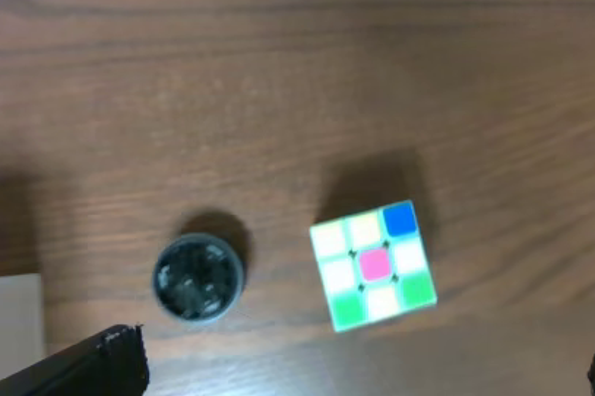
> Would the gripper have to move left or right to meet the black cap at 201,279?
left
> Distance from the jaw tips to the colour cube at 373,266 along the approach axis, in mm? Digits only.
139
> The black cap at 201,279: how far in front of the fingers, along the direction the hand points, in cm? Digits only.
15.5
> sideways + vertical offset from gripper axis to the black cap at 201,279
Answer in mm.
left by 95 and down by 86
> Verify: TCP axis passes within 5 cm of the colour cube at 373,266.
no
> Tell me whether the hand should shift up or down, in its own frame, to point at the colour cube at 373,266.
down
